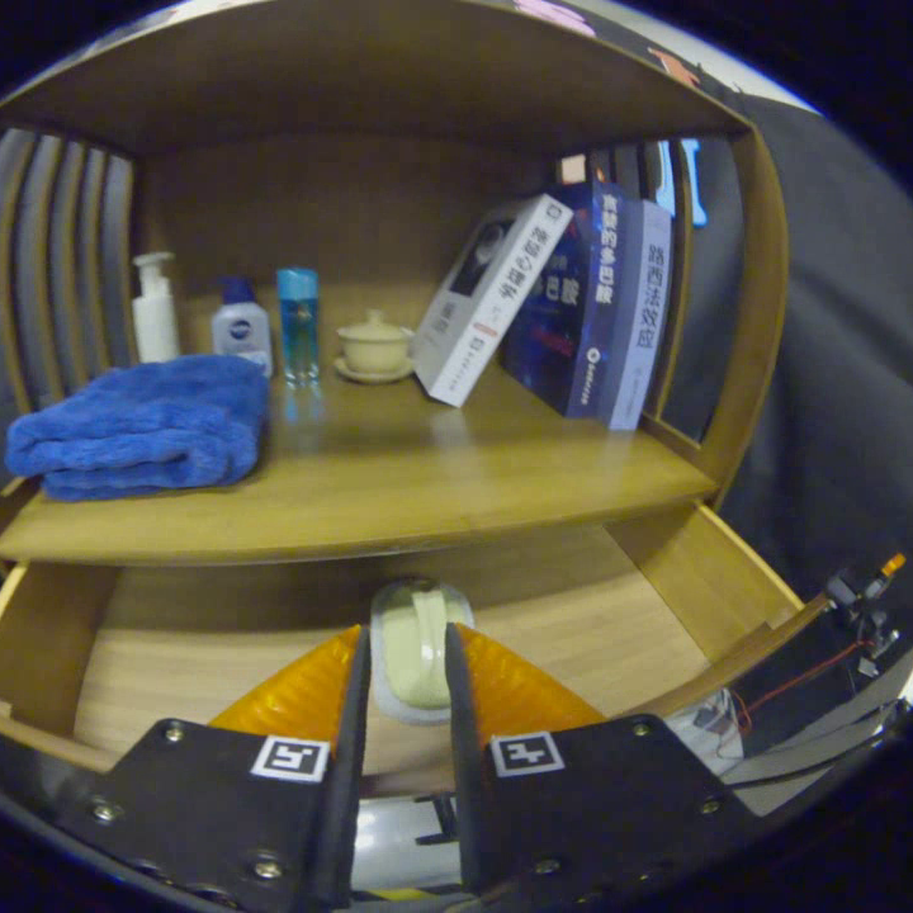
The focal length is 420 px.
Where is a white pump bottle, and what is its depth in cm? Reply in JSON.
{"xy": [155, 308], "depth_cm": 33.7}
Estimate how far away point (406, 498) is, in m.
0.25
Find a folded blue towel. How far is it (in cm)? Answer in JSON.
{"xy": [140, 425], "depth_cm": 21.7}
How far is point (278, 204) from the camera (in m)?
0.37
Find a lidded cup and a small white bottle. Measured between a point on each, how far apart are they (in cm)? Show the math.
Lidded cup: pixel (374, 345), depth ≈ 39.6 cm
Small white bottle: pixel (242, 327), depth ≈ 39.0 cm
Offset across the image ≈ 14.5 cm
Depth offset = 39.6 - 39.0 = 0.6 cm
Total distance = √(offset across the image² + depth offset²) = √(14.5² + 0.6²) = 14.5 cm
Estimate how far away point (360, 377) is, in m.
0.42
